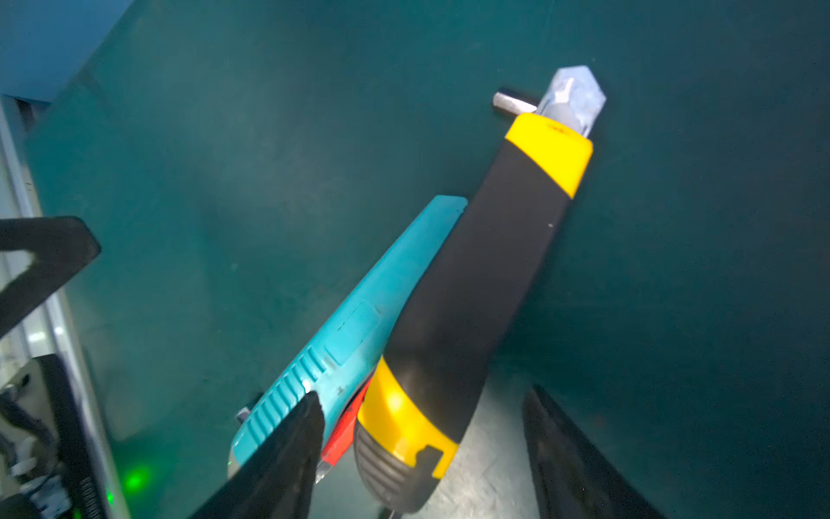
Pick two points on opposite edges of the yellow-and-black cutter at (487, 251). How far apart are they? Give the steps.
Physical size ≈ 15.4 cm
Edges: (375, 496), (573, 67)
Size in pixels = sqrt((573 - 375)^2 + (496 - 67)^2) = 472 px
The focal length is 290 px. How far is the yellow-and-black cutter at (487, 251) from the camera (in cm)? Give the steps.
Depth = focal length * physical size / size in pixels = 290 * 15.4 / 472 = 9.5 cm
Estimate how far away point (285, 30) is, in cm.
16.0
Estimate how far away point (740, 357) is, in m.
0.097
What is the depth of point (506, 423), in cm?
11.6
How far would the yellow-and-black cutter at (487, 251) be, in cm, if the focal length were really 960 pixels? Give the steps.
Depth = focal length * physical size / size in pixels = 960 * 15.4 / 472 = 31.3 cm
